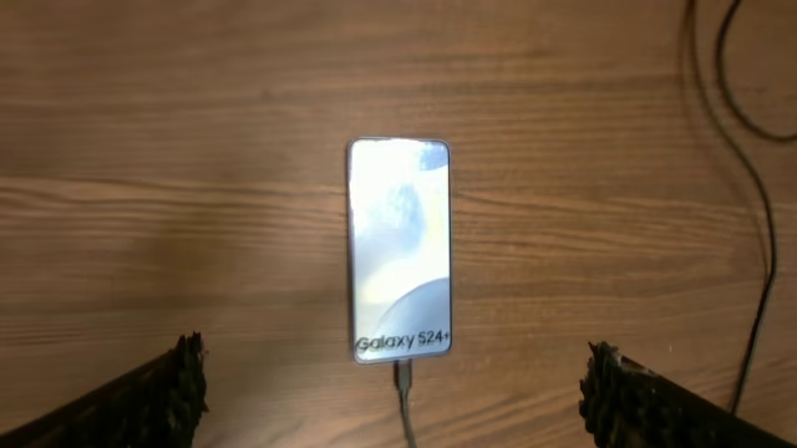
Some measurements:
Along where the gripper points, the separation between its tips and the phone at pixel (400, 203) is 7.8 inches.
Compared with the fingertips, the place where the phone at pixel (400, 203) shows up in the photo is higher.
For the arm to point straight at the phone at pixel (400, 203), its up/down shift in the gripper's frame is 1.7 inches down.
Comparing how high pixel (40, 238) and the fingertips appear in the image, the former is higher.
